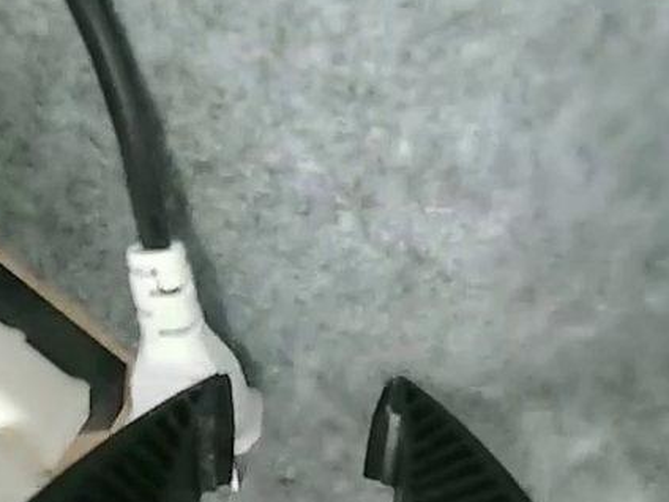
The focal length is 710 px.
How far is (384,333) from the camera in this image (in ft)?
0.393

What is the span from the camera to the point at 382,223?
0.109 metres

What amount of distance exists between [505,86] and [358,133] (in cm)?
2.0

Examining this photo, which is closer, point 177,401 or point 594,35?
point 594,35

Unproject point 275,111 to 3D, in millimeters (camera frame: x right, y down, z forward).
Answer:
(-9, -20, 103)

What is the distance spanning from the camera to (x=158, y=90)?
0.342ft

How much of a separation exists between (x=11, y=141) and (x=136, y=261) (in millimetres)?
29

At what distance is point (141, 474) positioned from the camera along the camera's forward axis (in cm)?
9.9

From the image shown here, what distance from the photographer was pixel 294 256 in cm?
11.5

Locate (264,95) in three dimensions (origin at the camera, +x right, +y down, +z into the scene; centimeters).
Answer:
(-1.0, -2.2, 10.2)

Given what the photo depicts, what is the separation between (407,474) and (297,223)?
0.041 meters

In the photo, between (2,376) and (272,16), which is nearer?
(272,16)

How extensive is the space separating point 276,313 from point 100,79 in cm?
4.7

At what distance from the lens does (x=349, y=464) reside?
13.8 cm

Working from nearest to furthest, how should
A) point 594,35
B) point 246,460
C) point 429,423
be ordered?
point 594,35 < point 429,423 < point 246,460

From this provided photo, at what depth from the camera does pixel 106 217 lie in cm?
11.8

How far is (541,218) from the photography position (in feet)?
0.342

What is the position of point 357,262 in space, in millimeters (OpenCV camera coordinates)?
(4, 2, 114)

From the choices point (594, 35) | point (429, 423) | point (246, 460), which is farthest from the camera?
point (246, 460)

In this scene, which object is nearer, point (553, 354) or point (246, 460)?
point (553, 354)

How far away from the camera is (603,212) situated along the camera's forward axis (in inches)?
4.03

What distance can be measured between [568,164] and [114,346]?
0.282 ft
